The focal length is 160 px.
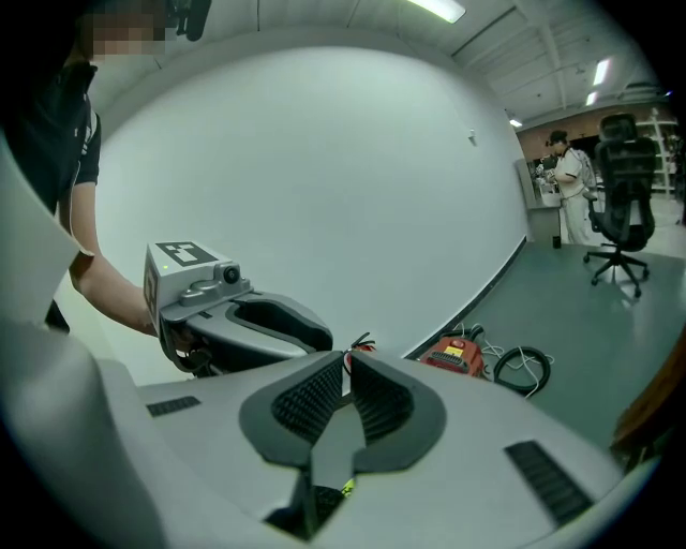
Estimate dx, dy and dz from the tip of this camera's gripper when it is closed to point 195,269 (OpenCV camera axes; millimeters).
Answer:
(-124, -55, 7)

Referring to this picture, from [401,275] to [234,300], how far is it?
82.2 cm

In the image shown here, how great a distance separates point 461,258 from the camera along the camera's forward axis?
0.979 m

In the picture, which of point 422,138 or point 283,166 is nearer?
point 283,166

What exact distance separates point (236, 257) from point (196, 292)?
61.4 cm

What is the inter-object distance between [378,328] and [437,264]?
53.6 centimetres

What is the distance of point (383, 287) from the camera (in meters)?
0.821

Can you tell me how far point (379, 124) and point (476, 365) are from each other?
3.950 feet

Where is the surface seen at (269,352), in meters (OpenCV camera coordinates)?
(-0.045, 0.049, 0.088)

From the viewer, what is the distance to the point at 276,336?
0.102 m

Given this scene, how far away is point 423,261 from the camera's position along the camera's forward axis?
2.886ft

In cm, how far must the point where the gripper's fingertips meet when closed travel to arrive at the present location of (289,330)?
5.4

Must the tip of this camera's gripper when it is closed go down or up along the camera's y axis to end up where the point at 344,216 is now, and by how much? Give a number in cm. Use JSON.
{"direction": "up", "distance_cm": 31.4}

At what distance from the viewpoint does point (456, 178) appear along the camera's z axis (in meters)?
0.896

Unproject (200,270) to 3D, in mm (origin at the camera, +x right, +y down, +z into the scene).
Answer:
(-129, -1, 119)

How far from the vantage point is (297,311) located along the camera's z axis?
0.482 ft

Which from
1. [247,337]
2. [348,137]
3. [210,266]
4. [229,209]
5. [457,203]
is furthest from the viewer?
[457,203]

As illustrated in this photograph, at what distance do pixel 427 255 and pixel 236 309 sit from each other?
0.967 metres

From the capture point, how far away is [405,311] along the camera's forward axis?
2.896 ft

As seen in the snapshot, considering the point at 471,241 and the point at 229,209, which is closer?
the point at 229,209

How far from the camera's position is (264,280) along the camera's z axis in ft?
2.170

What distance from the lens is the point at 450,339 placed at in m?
0.544

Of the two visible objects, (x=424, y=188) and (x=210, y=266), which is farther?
(x=424, y=188)

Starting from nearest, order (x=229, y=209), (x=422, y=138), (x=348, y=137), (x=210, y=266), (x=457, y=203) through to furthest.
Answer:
(x=210, y=266), (x=229, y=209), (x=348, y=137), (x=422, y=138), (x=457, y=203)

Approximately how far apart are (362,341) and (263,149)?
1014 mm

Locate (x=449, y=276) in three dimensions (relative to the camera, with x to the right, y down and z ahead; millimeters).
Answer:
(711, 26, 960)

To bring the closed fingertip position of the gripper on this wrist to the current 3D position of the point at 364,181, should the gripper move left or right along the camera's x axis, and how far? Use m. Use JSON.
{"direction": "right", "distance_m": 0.115}
